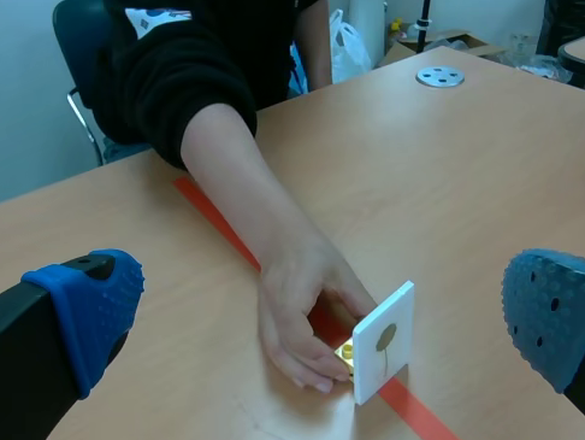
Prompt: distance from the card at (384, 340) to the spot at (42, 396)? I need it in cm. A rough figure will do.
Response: 26

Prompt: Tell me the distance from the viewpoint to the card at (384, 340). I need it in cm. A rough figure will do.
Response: 32

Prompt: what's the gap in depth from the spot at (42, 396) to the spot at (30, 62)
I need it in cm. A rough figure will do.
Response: 86

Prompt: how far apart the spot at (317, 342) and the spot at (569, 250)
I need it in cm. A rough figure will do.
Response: 28

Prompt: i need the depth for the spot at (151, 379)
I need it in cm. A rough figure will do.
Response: 36

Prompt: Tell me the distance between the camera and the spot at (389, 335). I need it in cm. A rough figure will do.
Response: 32

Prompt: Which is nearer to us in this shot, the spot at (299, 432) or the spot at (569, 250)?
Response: spot at (299, 432)

